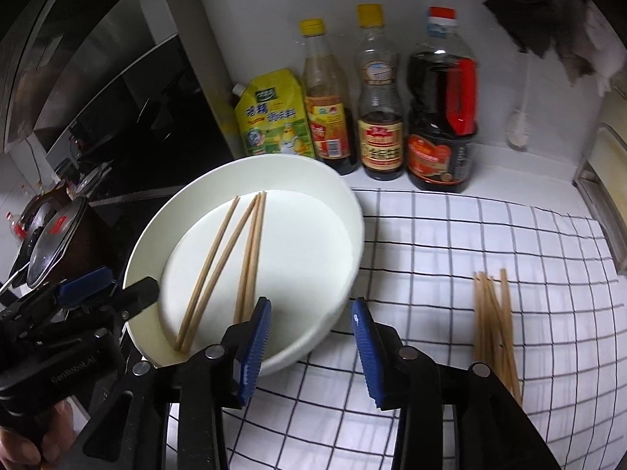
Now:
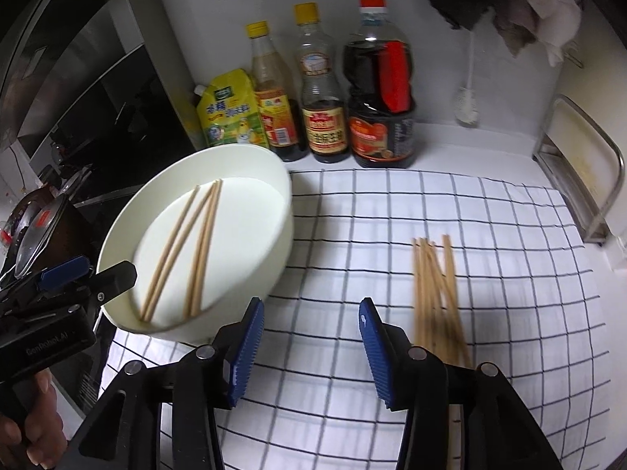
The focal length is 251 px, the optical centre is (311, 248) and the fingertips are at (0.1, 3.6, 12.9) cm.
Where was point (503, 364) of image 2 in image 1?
[545, 398]
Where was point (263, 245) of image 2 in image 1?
[317, 270]
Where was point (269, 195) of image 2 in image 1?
[322, 213]
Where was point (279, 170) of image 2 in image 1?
[337, 187]
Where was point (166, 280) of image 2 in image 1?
[207, 302]
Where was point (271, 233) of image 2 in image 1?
[325, 257]
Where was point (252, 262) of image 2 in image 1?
[306, 288]
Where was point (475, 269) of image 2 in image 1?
[528, 305]
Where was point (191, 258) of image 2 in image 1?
[238, 278]
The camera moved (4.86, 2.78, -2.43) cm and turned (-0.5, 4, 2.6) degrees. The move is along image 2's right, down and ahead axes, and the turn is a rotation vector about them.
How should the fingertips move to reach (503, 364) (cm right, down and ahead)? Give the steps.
Same point in image 1: (545, 398)
Lens distortion: too large to triangulate
Depth ≈ 17.6 cm
Right of the camera ≈ 19.4 cm
Down from the camera ≈ 11.7 cm
Offset = (right, down, depth) - fingertips = (19.4, 11.7, 17.6) - (0.1, 3.6, 12.9) = (19.3, 8.1, 4.7) cm
Between the fingers? no
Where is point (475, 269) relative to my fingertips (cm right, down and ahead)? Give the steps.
Same point in image 1: (528, 305)
Lens distortion: too large to triangulate
Depth ≈ 24.3 cm
Right of the camera ≈ 18.9 cm
Down from the camera ≈ 2.5 cm
Offset = (right, down, depth) - fingertips = (18.9, 2.5, 24.3) - (0.1, 3.6, 12.9) = (18.8, -1.1, 11.4) cm
Between the fingers? no
